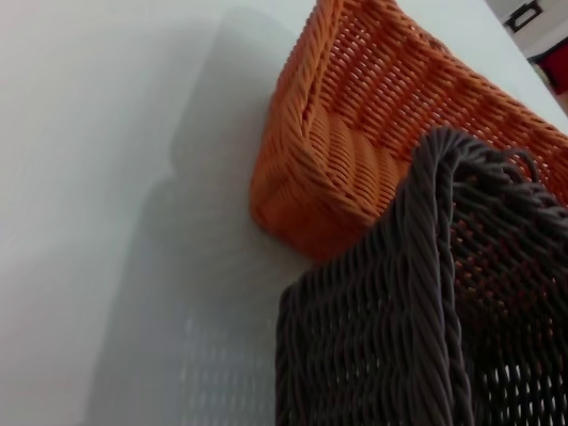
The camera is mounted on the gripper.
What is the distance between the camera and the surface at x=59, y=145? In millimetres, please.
Approx. 370mm
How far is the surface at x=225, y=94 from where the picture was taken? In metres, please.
Approx. 0.470m
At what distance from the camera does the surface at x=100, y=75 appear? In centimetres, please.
Approx. 41.3cm
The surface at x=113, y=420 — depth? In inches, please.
Approx. 12.3in
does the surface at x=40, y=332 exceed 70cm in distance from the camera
No
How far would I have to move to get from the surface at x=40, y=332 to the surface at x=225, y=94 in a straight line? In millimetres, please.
Approx. 227mm
